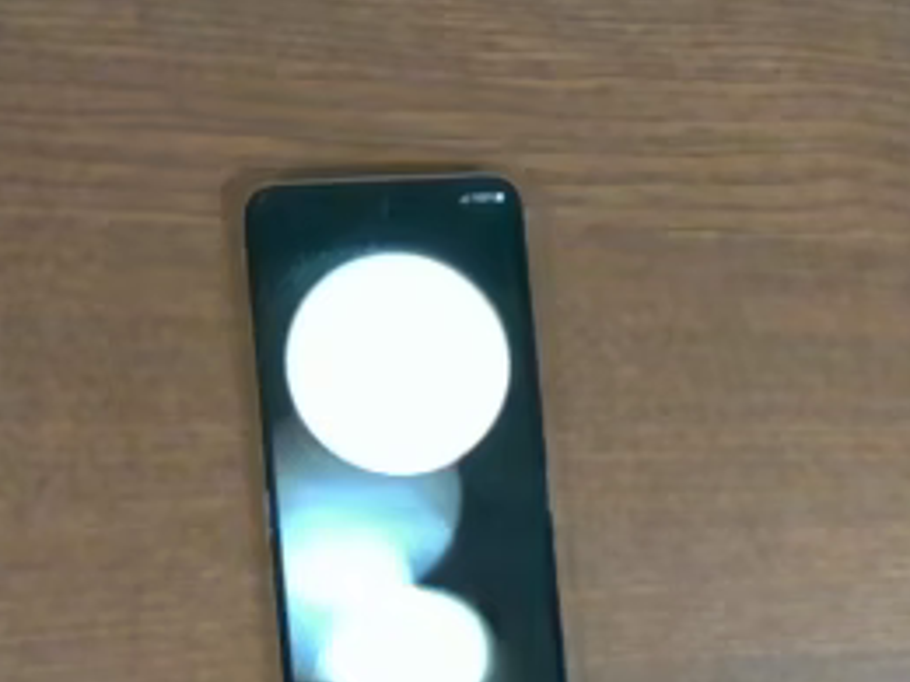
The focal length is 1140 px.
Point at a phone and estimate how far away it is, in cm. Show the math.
Position in the image: (397, 361)
Edge pixels: (266, 515), (549, 489)
Apparent size = sqrt((549 - 266)^2 + (515 - 489)^2) = 284 px
Physical size: about 7.1 cm
Depth = focal length * physical size / apparent size = 1140 * 7.1 / 284 = 28.5 cm
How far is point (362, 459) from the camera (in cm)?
28.7
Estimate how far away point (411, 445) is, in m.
0.289
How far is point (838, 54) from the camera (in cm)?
32.6
